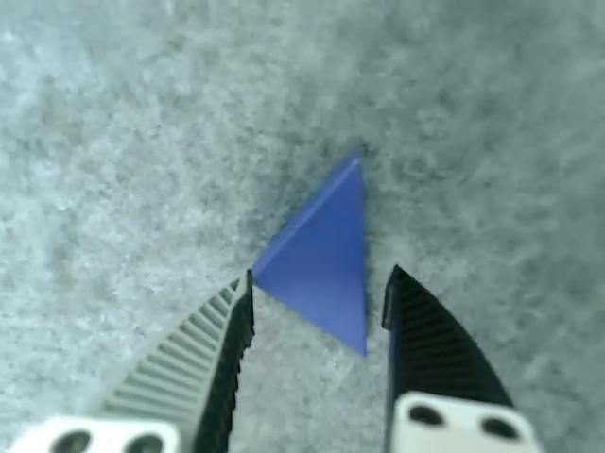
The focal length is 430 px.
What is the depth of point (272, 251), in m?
0.122
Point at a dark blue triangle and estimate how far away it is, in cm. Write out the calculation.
Position in the image: (321, 256)
Edges: (260, 256), (364, 254)
Size in the image = √((364 − 260)² + (256 − 254)²) = 104 px
Actual size ≈ 3.0 cm
Depth = focal length × actual size ÷ size in the image = 430 × 3.0 ÷ 104 = 12.4 cm
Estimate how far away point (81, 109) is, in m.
0.111
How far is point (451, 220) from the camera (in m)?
0.129
